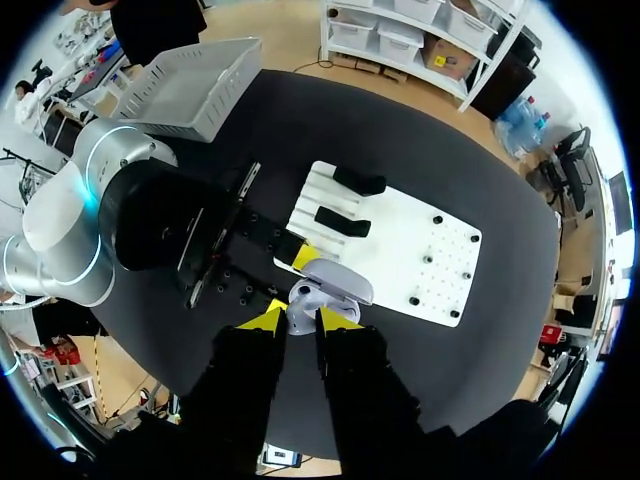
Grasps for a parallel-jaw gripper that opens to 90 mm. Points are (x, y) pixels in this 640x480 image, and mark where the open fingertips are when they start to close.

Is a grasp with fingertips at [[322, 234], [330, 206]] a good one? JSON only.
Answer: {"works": true}

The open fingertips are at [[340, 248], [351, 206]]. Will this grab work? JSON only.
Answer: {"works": true}

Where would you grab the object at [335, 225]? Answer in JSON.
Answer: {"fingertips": [[334, 240], [345, 210]]}

